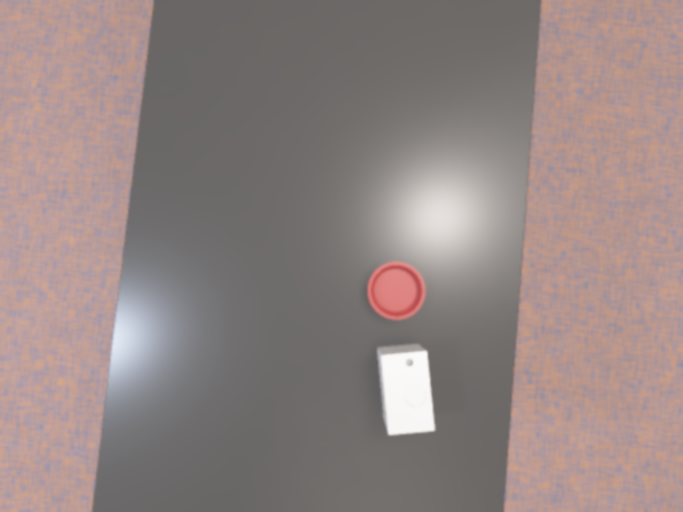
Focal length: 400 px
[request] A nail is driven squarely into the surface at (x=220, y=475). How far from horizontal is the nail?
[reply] 90°
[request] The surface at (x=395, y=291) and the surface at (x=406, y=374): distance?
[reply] 122 mm
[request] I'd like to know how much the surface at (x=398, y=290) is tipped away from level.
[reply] 0°
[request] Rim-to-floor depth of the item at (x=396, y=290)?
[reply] 15 mm
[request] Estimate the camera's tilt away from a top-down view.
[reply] 3°
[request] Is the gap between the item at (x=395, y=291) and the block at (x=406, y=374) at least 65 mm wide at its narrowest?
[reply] no
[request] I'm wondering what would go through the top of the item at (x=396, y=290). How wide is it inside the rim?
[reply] 75 mm
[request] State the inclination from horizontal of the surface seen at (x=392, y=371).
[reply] 0°
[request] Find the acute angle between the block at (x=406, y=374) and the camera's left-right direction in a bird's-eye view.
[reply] 85°
